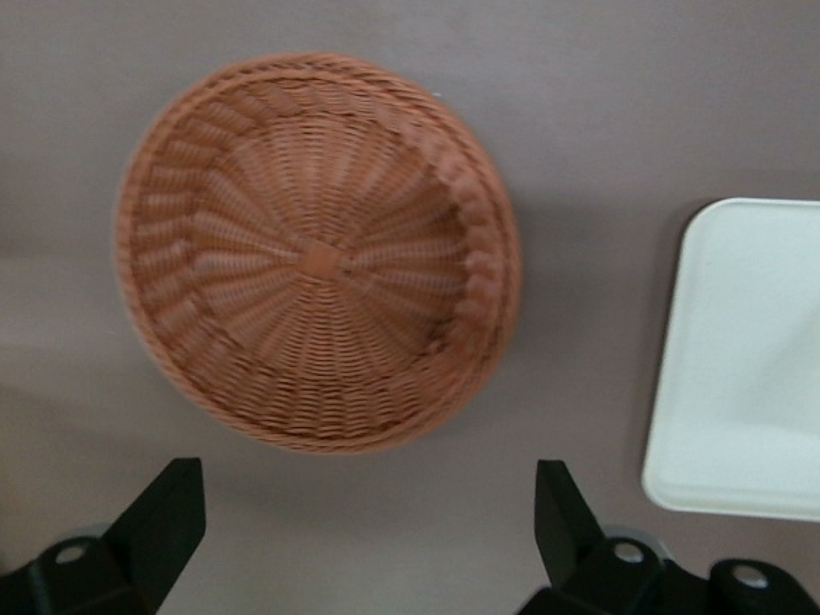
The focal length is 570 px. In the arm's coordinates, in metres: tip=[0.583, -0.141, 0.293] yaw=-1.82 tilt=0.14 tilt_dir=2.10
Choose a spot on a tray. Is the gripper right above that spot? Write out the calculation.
Tray: pixel (777, 367)
Where the gripper would land: (435, 258)
Offset right in the picture ≈ 0.268 m
Offset up in the picture ≈ -0.090 m
Picture right, in the arm's axes = (cos(yaw), sin(yaw)) = (cos(-1.82), sin(-1.82)) = (-0.247, -0.969)
Picture up, in the arm's axes = (-sin(yaw), cos(yaw)) = (0.969, -0.247)
Move = offset right × picture right + offset up × picture up = 0.268 × (-0.247, -0.969) + (-0.090) × (0.969, -0.247) = (-0.153, -0.237) m
Goal = tip + move = (0.583, -0.141) + (-0.153, -0.237) = (0.430, -0.378) m
Length of the move = √((-0.153)² + (-0.237)²) = 0.282 m
Lined up (within 0.02 m)? 0.282 ≥ 0.02, so no
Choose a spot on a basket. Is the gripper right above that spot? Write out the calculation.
Basket: pixel (318, 248)
Where the gripper would land: (435, 258)
Offset right in the picture ≈ -0.090 m
Offset up in the picture ≈ 0.007 m
Picture right, in the arm's axes = (cos(yaw), sin(yaw)) = (cos(-1.82), sin(-1.82)) = (-0.247, -0.969)
Picture up, in the arm's axes = (-sin(yaw), cos(yaw)) = (0.969, -0.247)
Move = offset right × picture right + offset up × picture up = -0.090 × (-0.247, -0.969) + 0.007 × (0.969, -0.247) = (0.029, 0.085) m
Goal = tip + move = (0.583, -0.141) + (0.029, 0.085) = (0.612, -0.056) m
Length of the move = √(0.029² + 0.085²) = 0.090 m
Lined up (within 0.02 m)? 0.090 ≥ 0.02, so no
